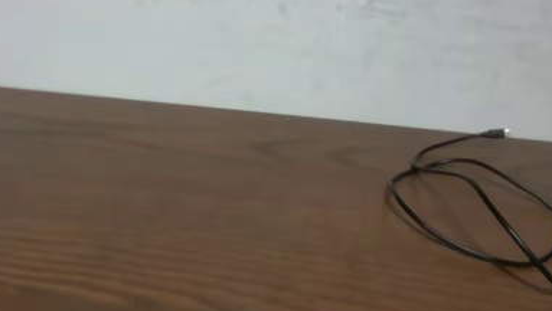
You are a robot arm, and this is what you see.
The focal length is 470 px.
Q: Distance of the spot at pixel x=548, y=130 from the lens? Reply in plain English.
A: Around 60.8 cm.
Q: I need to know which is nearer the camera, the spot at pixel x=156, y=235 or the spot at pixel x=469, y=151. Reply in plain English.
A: The spot at pixel x=156, y=235 sits closer.
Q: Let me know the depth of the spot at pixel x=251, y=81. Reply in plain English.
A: About 60.7 cm.
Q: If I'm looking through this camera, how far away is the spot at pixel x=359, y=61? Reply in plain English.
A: The spot at pixel x=359, y=61 sits about 58.6 cm away.
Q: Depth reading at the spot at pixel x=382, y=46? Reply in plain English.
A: The spot at pixel x=382, y=46 sits about 57.6 cm away.
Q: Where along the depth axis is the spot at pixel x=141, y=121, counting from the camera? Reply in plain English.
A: Maybe 57.1 cm.
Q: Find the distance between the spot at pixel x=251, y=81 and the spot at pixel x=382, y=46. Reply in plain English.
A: approx 16.8 cm
